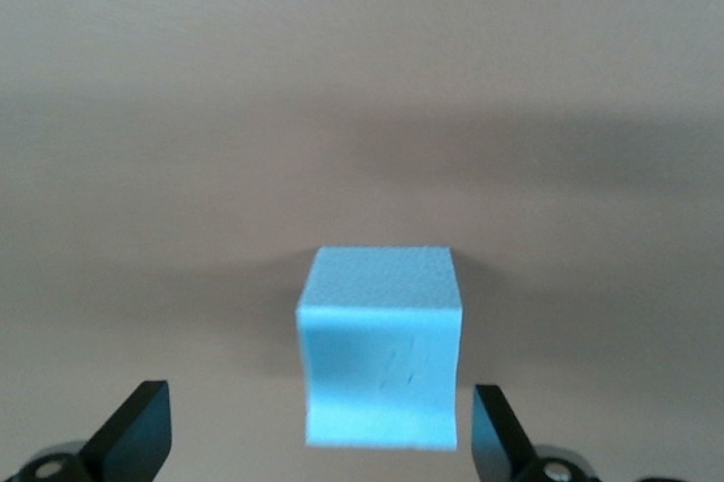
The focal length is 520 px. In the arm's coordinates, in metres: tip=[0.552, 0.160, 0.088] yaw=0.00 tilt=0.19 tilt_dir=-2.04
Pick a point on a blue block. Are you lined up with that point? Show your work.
Blue block: at (379, 309)
Spot straight below the gripper: (336, 349)
Offset right in the image ≈ 0.015 m
Offset up in the image ≈ 0.016 m
Image right, in the arm's axes = (cos(yaw), sin(yaw)) = (cos(0.00), sin(0.00)) = (1.000, 0.000)
Image up, in the arm's axes = (-sin(yaw), cos(yaw)) = (0.000, 1.000)
Move = offset right × image right + offset up × image up = 0.015 × (1.000, 0.000) + 0.016 × (0.000, 1.000) = (0.015, 0.016) m
New position = tip + move = (0.552, 0.160) + (0.015, 0.016) = (0.567, 0.176) m
Length of the move = √(0.015² + 0.016²) = 0.022 m
Lined up (within 0.02 m)? 0.022 ≥ 0.02, so no
